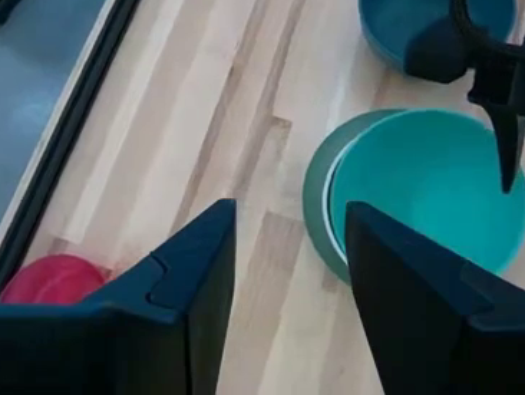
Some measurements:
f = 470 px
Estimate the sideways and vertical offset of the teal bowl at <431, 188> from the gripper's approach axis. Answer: 0.158 meters right, 0.131 meters down
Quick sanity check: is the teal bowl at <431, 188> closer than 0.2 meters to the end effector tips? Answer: no
